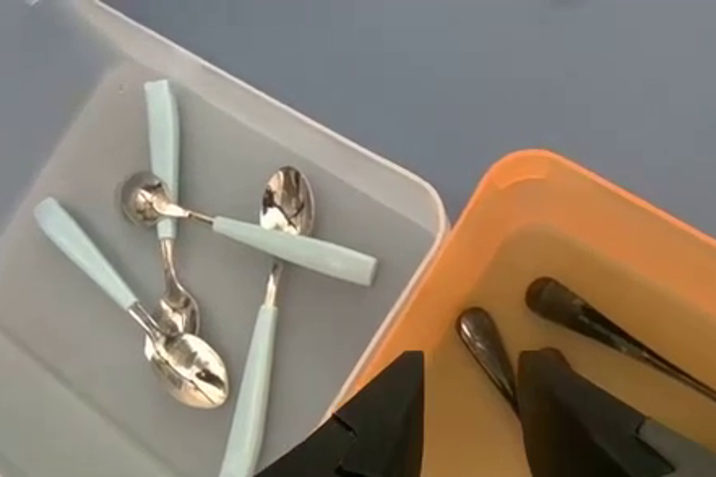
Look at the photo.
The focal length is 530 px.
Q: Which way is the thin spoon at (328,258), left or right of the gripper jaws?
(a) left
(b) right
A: a
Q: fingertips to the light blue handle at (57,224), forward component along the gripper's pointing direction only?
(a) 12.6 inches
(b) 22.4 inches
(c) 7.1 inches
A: c
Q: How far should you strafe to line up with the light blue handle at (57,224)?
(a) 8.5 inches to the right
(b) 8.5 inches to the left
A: b
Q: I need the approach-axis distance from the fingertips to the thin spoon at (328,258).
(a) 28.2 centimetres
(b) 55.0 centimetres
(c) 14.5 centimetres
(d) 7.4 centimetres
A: c
